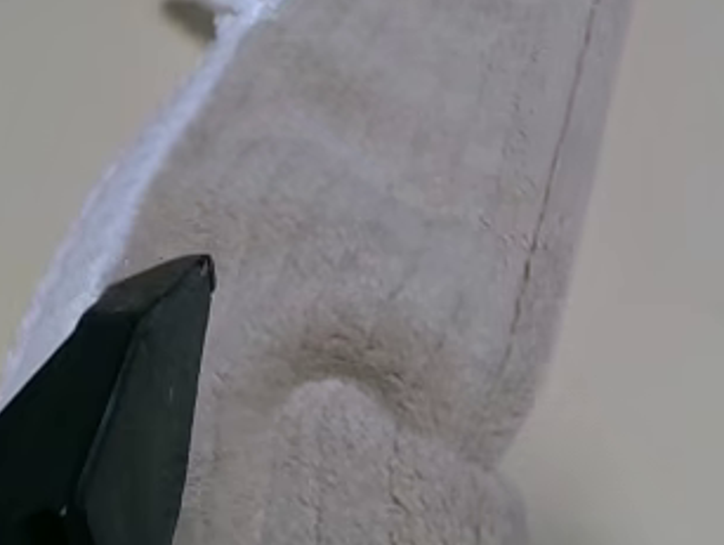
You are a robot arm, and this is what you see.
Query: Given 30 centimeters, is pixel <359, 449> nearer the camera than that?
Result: Yes
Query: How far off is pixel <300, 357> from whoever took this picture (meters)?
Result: 0.217 meters
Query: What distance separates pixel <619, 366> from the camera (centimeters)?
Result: 21.4 centimeters
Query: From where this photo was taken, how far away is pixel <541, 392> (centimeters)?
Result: 21.0 centimeters
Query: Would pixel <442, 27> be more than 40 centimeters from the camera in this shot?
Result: No
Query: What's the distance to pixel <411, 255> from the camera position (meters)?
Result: 0.233 meters
